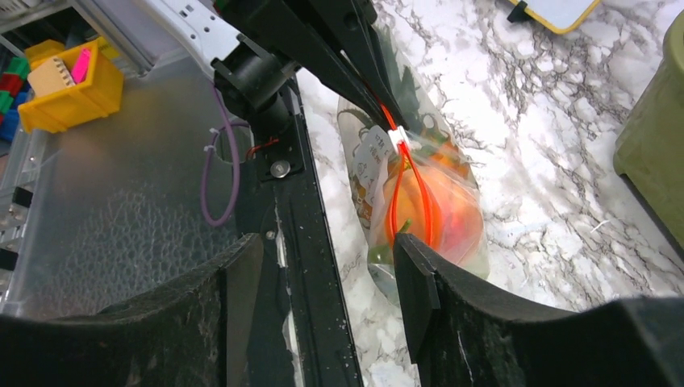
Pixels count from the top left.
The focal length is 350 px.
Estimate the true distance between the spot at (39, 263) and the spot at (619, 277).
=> 785 mm
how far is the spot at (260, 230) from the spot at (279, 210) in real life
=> 37 mm
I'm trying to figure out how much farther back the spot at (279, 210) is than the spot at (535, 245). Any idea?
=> 94 mm
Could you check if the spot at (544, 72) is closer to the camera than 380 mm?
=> nope
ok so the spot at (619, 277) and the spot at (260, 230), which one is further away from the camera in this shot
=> the spot at (260, 230)
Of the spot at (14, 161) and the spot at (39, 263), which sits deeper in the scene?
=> the spot at (14, 161)
